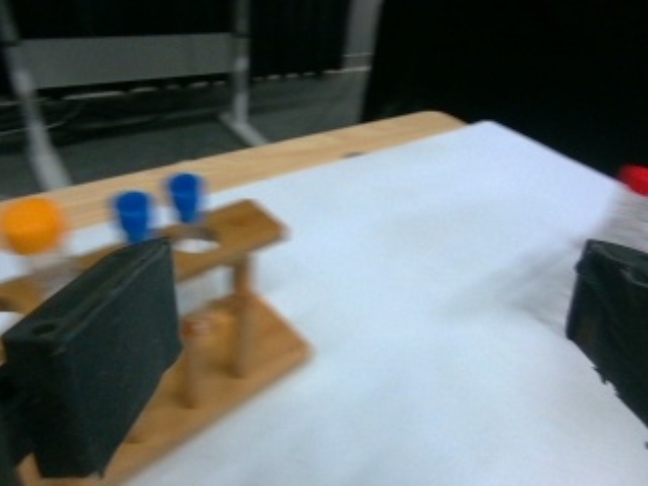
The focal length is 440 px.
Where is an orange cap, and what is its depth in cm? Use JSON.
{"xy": [29, 219], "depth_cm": 15.3}
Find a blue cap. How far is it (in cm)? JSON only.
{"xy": [185, 185], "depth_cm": 19.0}
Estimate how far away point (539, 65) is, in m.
1.078
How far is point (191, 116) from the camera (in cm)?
191.4
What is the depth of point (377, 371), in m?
0.277
